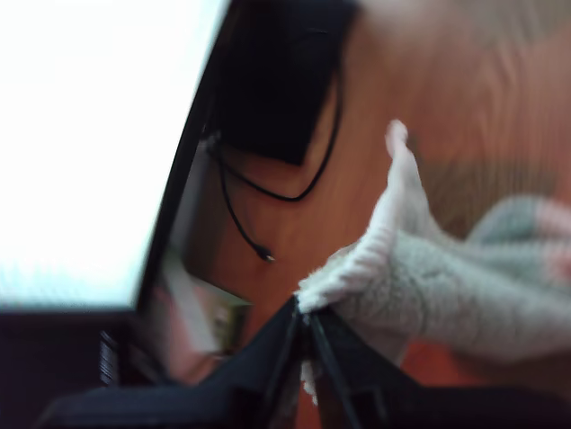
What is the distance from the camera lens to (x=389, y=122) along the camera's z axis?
1.245ft

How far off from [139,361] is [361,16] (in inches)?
17.58

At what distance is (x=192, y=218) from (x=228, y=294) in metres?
0.130

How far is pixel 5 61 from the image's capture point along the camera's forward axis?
270mm

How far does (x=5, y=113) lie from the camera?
278 millimetres

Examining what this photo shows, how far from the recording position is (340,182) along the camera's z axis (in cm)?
40.3

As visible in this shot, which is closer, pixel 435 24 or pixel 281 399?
pixel 281 399

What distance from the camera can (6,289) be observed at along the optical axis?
12.00 inches

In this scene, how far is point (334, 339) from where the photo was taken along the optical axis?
98 millimetres

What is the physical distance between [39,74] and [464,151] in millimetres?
323

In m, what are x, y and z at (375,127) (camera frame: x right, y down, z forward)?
(0.086, -0.083, 0.389)

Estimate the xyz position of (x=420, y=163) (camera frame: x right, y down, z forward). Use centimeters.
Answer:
(11.7, -4.5, 35.4)

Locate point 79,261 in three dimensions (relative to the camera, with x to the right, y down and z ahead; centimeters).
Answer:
(-16.9, 3.9, 33.8)

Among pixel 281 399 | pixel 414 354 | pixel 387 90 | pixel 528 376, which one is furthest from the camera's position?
pixel 387 90

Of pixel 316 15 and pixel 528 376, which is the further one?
pixel 316 15

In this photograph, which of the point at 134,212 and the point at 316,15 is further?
the point at 316,15

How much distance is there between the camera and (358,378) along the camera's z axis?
81 millimetres

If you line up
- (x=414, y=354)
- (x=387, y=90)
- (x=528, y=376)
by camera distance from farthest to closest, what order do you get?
(x=387, y=90) > (x=414, y=354) > (x=528, y=376)

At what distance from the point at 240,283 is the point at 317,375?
362mm

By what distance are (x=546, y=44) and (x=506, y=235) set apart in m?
0.150

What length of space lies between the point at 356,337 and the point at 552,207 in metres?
0.252

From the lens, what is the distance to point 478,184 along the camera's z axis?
320mm

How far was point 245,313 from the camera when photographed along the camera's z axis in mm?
444
